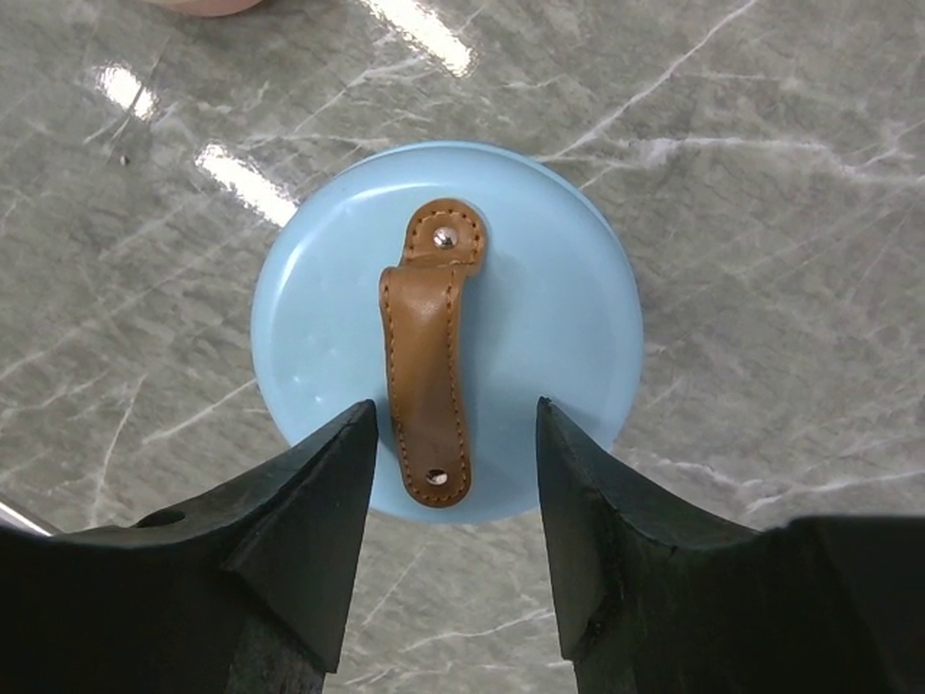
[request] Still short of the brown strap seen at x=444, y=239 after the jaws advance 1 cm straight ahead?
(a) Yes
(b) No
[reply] (a)
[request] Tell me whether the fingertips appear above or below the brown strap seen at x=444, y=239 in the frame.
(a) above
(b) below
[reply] (b)
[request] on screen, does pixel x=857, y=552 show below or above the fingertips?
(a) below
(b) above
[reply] (a)
